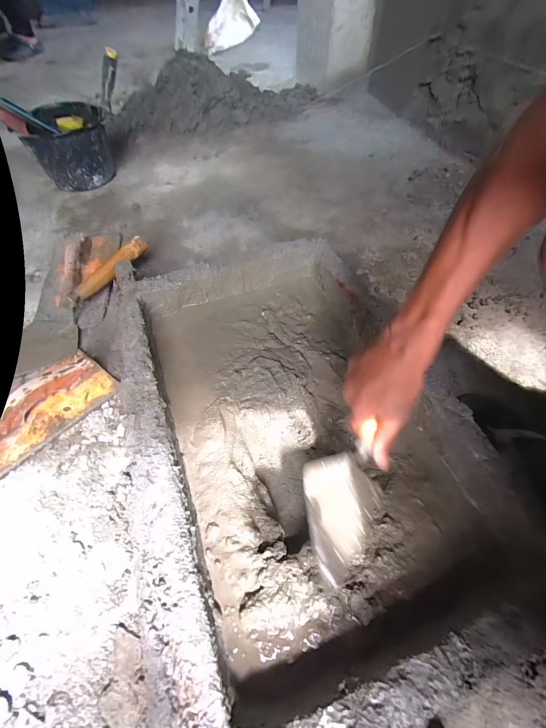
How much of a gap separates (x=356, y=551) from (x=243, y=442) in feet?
0.71

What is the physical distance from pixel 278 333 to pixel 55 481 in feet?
1.47

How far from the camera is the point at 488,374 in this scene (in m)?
0.60

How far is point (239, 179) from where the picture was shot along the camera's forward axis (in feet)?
3.53

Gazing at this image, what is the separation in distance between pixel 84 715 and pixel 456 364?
736mm

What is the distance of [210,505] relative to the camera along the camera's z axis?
0.42 metres

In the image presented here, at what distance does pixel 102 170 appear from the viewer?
1.04 metres

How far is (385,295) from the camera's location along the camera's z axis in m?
0.73

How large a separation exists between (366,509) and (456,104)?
138.4cm

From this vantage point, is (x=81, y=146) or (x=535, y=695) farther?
(x=81, y=146)

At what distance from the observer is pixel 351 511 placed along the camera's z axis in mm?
378

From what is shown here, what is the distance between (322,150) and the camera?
3.954 feet

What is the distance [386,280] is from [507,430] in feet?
1.35

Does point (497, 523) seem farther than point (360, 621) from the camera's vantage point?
Yes

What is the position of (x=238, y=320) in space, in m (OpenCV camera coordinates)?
(-0.069, -0.088, 0.630)

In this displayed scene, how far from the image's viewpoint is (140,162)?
3.928 feet

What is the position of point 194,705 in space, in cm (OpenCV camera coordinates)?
(-6.9, 29.7, 27.3)

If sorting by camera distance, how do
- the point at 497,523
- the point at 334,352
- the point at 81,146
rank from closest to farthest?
the point at 497,523
the point at 334,352
the point at 81,146

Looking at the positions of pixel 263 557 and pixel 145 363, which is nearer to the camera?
pixel 263 557

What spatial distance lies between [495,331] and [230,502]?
62.9cm

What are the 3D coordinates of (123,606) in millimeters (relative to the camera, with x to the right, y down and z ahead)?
(-191, 308, 401)

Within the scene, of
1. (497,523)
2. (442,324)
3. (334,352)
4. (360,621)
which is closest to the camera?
(442,324)

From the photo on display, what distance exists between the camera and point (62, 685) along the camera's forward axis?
36.5cm
